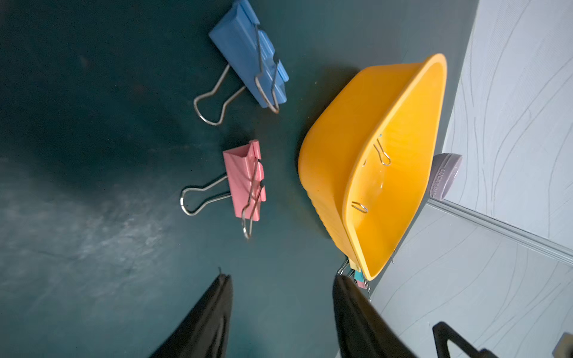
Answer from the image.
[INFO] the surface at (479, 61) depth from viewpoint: 44 cm
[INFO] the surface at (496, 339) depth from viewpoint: 51 cm
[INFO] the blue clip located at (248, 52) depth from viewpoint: 11 cm
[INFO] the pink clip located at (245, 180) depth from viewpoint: 14 cm
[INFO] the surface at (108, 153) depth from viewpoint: 10 cm
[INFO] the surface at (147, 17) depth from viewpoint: 9 cm
